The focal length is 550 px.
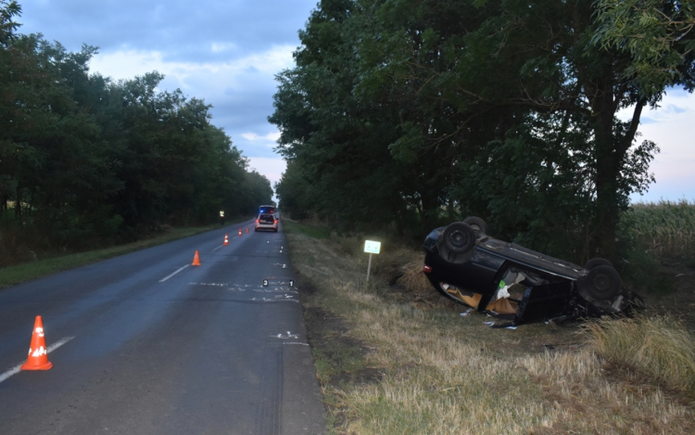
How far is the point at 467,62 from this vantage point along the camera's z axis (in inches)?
499

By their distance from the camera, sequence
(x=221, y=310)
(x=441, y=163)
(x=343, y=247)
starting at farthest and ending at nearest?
(x=343, y=247), (x=441, y=163), (x=221, y=310)

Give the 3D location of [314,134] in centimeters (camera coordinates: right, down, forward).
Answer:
(-131, -332, 2177)

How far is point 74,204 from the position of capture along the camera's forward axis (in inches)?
1143

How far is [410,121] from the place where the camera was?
1761 centimetres

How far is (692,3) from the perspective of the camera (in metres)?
6.30

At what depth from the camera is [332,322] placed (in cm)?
962

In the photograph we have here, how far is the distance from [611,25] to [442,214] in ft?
56.9

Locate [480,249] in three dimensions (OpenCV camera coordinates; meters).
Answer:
(2.39, 0.58, 9.84)

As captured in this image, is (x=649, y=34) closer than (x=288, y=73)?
Yes

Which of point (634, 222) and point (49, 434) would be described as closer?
point (49, 434)

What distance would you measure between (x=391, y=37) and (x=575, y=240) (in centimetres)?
664

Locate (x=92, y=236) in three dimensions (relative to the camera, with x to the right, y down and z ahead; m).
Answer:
(-13.56, 1.03, 29.02)

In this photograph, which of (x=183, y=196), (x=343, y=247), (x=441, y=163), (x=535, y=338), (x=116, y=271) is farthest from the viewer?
(x=183, y=196)

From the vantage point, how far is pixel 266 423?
4.92m

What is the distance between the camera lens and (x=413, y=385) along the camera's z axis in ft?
18.4

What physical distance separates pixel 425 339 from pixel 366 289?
212 inches

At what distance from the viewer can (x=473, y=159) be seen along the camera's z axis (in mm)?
16859

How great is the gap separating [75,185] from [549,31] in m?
22.4

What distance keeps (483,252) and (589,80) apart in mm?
5040

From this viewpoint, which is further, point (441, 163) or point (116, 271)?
point (441, 163)

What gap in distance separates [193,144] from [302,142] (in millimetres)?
16630

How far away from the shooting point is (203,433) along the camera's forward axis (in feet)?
15.3
